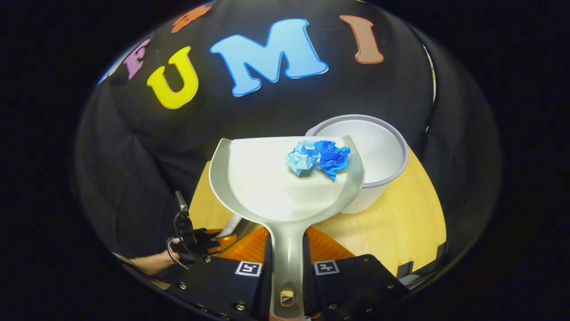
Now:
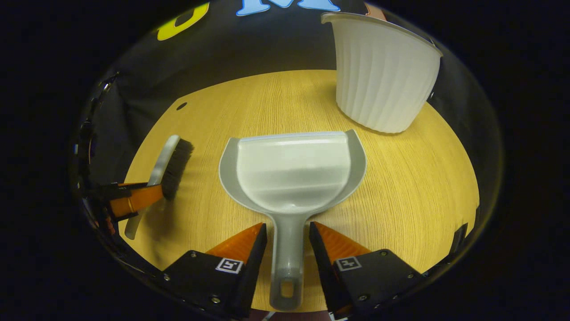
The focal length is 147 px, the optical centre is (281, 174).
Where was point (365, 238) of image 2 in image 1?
hidden
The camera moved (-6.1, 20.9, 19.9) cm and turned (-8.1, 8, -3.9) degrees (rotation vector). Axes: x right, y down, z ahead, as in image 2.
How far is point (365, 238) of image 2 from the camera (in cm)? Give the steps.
Same point in image 1: hidden, so can't triangulate
Depth ~ 14.3 cm
